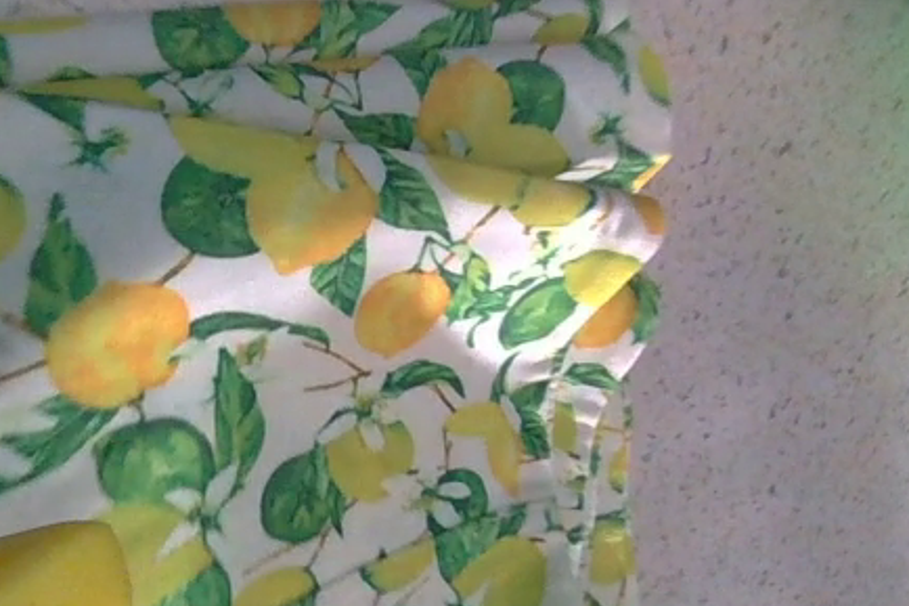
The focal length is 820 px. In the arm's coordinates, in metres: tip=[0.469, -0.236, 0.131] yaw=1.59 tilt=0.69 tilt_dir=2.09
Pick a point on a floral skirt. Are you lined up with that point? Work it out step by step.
Floral skirt: pixel (304, 399)
Where the gripper would land, going straight down: (280, 392)
Offset right in the image ≈ 0.006 m
Offset up in the image ≈ -0.003 m
Image right, in the arm's axes = (cos(yaw), sin(yaw)) = (cos(1.59), sin(1.59)) = (-0.019, 1.000)
Image up, in the arm's axes = (-sin(yaw), cos(yaw)) = (-1.000, -0.019)
Move = offset right × image right + offset up × image up = 0.006 × (-0.019, 1.000) + (-0.003) × (-1.000, -0.019) = (0.003, 0.006) m
New position = tip + move = (0.469, -0.236) + (0.003, 0.006) = (0.472, -0.230) m
Length of the move = √(0.003² + 0.006²) = 0.007 m
Lined up (within 0.02 m)? 0.007 < 0.02, so yes
